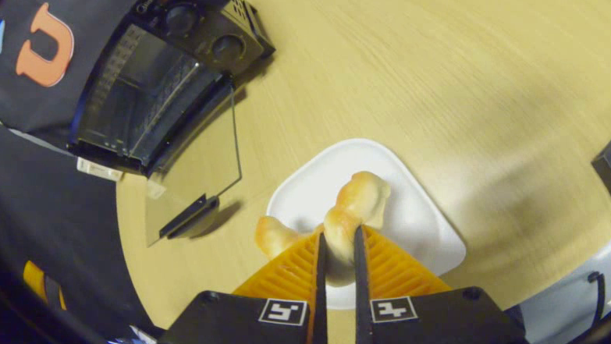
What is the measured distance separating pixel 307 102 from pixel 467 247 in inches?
8.46

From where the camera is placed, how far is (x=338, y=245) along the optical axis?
0.133 metres

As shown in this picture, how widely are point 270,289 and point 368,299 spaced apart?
0.039 metres

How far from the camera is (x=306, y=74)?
26.0 cm

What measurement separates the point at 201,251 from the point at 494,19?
1.521ft

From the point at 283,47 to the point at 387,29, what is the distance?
14.6 centimetres

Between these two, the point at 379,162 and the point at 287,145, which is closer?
the point at 379,162

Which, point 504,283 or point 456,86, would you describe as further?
point 456,86

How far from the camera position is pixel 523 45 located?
12.4 cm

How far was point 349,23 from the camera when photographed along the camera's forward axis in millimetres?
239

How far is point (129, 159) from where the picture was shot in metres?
0.373

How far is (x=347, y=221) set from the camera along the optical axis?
0.454 feet

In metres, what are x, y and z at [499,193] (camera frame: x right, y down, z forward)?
(0.135, 0.024, 0.137)

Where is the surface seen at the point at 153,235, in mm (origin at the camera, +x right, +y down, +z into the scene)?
(-300, 154, 406)

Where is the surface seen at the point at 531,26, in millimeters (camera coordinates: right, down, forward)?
(207, -143, 116)

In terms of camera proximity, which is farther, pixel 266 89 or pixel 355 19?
pixel 266 89

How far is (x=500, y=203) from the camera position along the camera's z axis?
13.6 centimetres

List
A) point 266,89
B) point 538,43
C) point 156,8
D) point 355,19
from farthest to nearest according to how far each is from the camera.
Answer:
1. point 266,89
2. point 355,19
3. point 156,8
4. point 538,43

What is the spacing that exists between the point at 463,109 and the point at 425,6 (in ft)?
0.480

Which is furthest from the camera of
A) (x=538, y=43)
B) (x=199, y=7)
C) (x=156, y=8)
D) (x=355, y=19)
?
(x=355, y=19)

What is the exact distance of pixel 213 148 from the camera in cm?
33.2

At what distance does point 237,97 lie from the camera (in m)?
0.326

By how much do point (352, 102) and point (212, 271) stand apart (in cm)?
29.0
